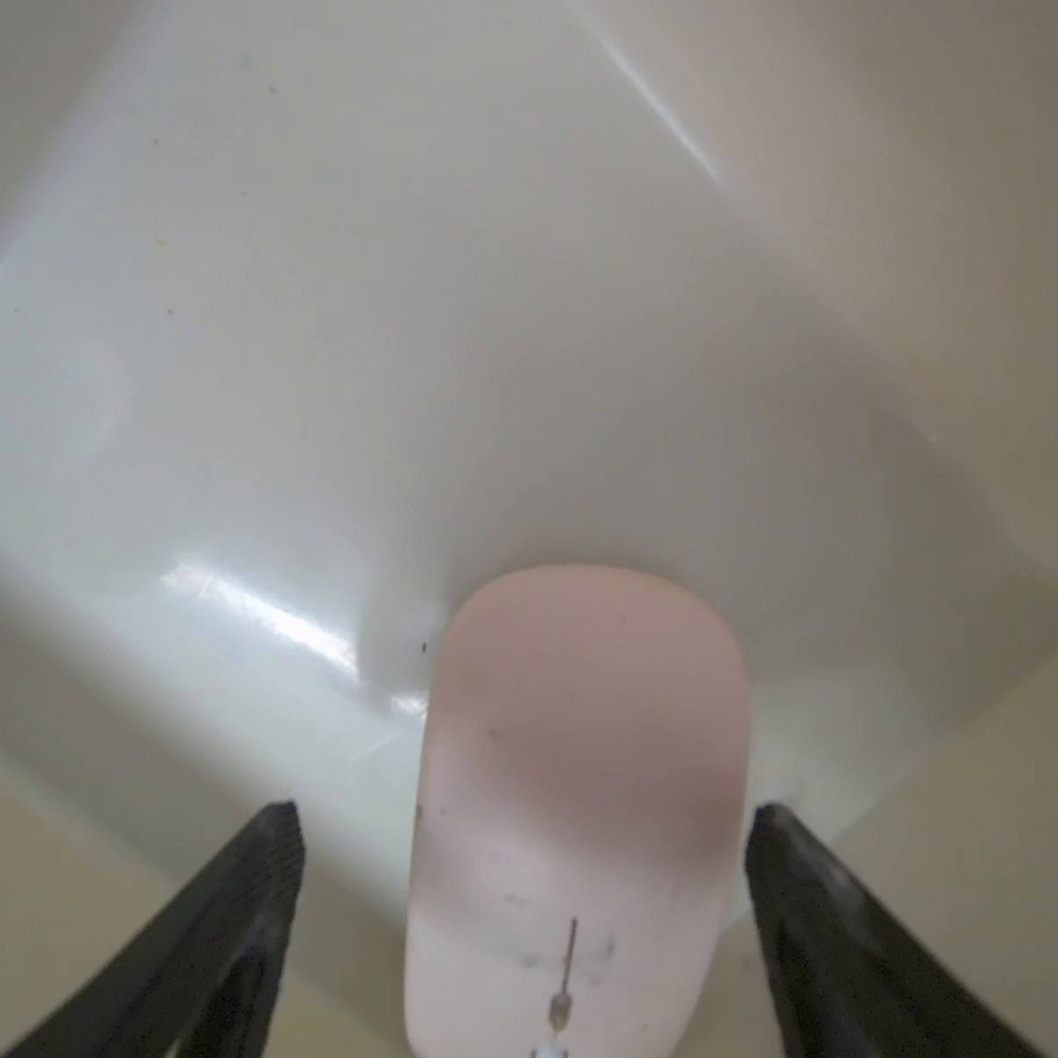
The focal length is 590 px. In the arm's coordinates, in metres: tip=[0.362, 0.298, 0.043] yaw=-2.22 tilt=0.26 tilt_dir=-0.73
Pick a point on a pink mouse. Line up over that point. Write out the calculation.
Pink mouse: pixel (580, 780)
Going straight down, the gripper lands at: (525, 844)
Gap right in the image ~ 0.008 m
Gap up in the image ~ 0.009 m
Image right, in the arm's axes = (cos(yaw), sin(yaw)) = (cos(-2.22), sin(-2.22)) = (-0.605, -0.797)
Image up, in the arm's axes = (-sin(yaw), cos(yaw)) = (0.797, -0.605)
Move = gap right * image right + gap up * image up = 0.008 * (-0.605, -0.797) + 0.009 * (0.797, -0.605) = (0.002, -0.012) m
Goal = tip + move = (0.362, 0.298) + (0.002, -0.012) = (0.364, 0.286) m
Length of the move = sqrt(0.002**2 + (-0.012)**2) = 0.012 m
Lined up already (within 0.02 m)? 0.012 < 0.02, so yes
